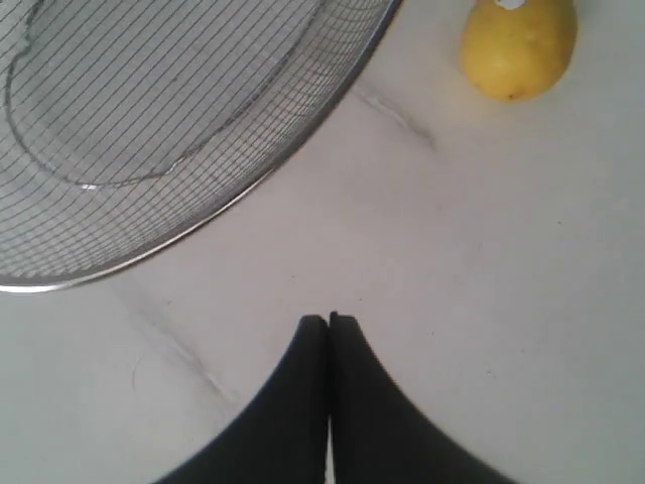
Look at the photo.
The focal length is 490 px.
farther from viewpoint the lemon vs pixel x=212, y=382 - Pixel x=212, y=382
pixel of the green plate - Can't see any green plate
